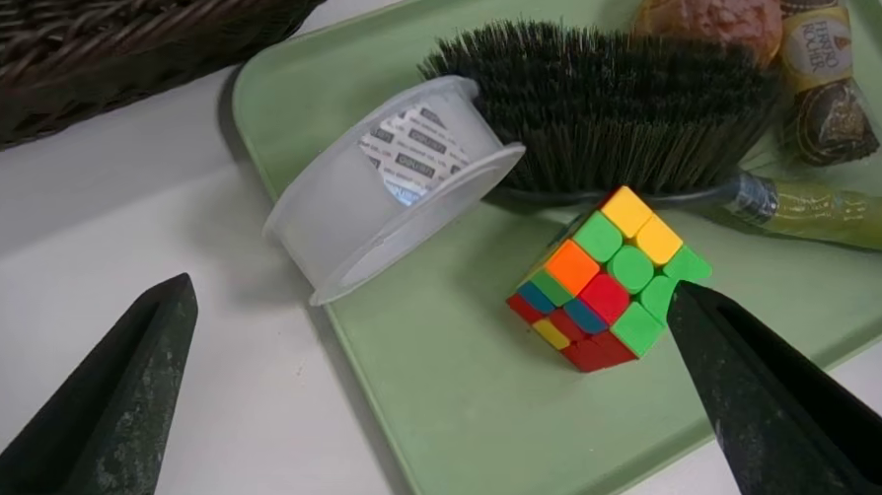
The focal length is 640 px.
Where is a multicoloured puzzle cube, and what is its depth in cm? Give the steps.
Pixel: (592, 299)
Endpoints: (555, 348), (665, 225)
Size in the image = √((665 - 555)² + (348 - 225)²) = 165 px
Actual size ≈ 7.4 cm
Distance from the camera = focal length · actual size / size in the image = 640 · 7.4 / 165 = 28.7 cm
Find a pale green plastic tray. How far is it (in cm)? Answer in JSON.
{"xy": [526, 439], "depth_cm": 30.5}
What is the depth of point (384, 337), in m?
0.30
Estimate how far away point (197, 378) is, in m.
0.29
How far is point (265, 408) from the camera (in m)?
0.29
